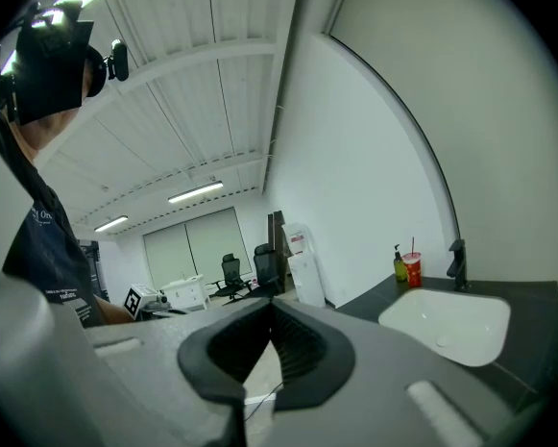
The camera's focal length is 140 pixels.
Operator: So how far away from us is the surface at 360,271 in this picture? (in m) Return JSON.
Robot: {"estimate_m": 1.07}
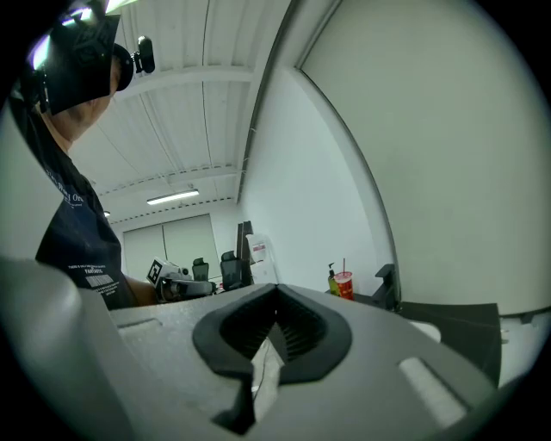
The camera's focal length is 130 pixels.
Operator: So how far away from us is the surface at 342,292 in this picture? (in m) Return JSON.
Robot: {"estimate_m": 0.53}
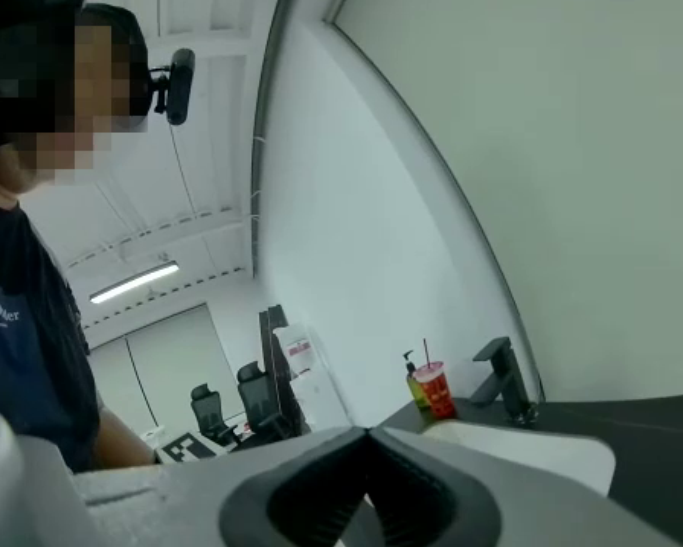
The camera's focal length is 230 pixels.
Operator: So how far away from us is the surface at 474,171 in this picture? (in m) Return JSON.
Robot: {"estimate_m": 0.58}
